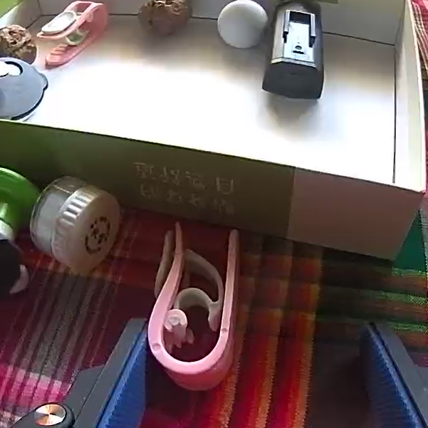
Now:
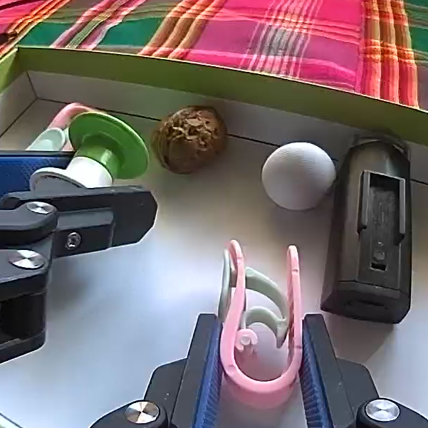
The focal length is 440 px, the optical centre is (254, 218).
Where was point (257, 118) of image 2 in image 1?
[212, 1]
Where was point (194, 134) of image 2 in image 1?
[169, 3]
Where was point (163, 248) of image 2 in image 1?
[149, 73]
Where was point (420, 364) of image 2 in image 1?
[339, 119]
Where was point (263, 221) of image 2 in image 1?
[220, 56]
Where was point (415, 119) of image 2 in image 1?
out of view
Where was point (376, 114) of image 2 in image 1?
out of view
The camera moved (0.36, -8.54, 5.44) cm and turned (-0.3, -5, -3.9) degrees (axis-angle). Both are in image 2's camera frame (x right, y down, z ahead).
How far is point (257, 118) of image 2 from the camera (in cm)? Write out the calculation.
In image 1: (212, 1)
Lens distortion: too large to triangulate
Depth ≈ 17.1 cm
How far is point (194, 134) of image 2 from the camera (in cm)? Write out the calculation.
In image 1: (169, 3)
Lens distortion: too large to triangulate
Depth ≈ 15.6 cm
